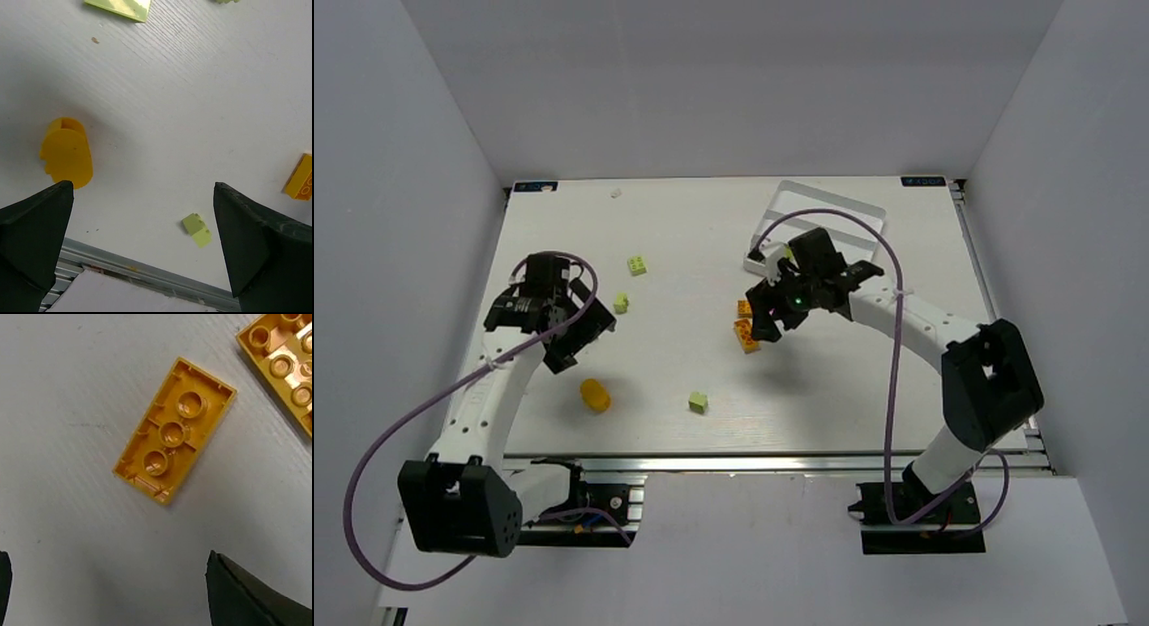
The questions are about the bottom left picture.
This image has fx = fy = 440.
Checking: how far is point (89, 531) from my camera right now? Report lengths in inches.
The estimated depth of point (89, 531) from the camera is 9.7 inches.

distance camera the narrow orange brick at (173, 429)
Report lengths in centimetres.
Seen from the camera, the narrow orange brick at (173, 429) lies at a depth of 21.7 centimetres.

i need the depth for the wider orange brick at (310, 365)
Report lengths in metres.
The range from the camera to the wider orange brick at (310, 365) is 0.198 metres.

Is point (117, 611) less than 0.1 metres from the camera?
No

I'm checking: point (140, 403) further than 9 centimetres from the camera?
Yes

